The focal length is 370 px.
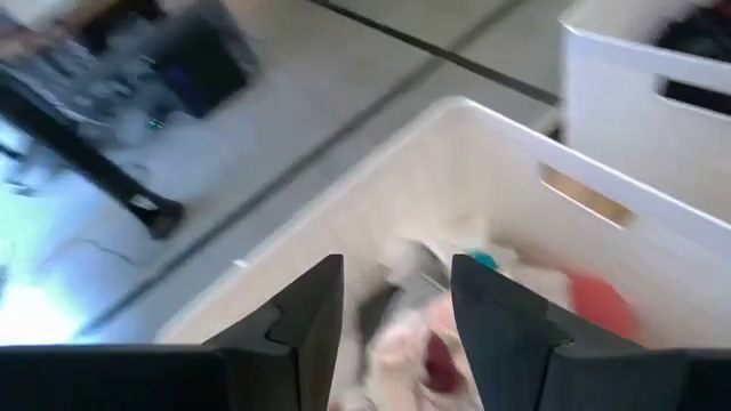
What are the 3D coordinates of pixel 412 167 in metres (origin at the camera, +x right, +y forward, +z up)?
(0.047, 0.386, 0.043)

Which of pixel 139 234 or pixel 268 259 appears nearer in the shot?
pixel 268 259

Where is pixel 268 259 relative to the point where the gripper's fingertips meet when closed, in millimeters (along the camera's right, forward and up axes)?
(-101, 228, -27)

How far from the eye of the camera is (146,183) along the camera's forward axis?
7.700ft

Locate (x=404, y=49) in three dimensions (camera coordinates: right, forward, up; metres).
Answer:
(0.232, 2.336, 1.009)

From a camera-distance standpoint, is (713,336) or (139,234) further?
(139,234)

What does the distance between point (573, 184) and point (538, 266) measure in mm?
143

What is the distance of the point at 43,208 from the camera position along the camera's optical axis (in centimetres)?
252.0

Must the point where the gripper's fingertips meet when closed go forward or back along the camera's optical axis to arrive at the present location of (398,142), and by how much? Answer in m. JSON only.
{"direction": "forward", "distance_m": 0.254}

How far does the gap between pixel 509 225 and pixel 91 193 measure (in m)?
2.85

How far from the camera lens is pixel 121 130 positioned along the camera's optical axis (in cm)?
278.1

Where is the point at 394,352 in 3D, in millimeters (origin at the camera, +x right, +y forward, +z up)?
(22, 304, -118)

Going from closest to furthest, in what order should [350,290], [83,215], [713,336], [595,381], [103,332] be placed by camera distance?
[595,381] → [713,336] → [350,290] → [103,332] → [83,215]

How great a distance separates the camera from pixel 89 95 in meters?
2.56

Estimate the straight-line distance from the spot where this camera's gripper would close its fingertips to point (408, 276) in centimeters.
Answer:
28.8

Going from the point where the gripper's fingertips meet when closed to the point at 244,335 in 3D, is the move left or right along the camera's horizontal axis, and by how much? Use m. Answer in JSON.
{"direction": "left", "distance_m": 0.030}

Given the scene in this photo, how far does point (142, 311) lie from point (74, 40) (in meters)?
1.88

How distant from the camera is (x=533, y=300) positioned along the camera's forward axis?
75mm

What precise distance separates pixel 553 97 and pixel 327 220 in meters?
1.74

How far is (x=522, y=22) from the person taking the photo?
212.2 cm

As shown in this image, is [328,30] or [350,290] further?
[328,30]

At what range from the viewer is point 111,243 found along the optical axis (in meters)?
2.11

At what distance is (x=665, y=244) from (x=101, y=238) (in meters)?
2.61

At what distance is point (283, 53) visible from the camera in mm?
2780

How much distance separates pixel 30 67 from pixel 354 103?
204.0cm

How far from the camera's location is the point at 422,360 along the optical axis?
0.967 feet

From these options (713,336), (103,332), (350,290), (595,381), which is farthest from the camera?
(103,332)
